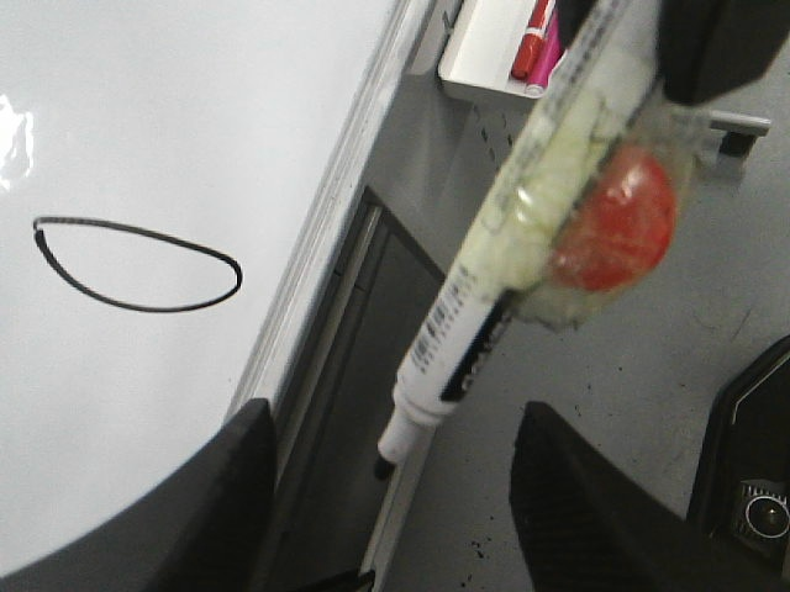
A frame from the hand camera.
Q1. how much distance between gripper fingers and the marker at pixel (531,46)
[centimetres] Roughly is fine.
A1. Around 40 centimetres to the marker at pixel (531,46).

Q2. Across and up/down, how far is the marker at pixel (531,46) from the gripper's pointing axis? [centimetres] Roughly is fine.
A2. Move the gripper 11 centimetres to the right and 7 centimetres up.

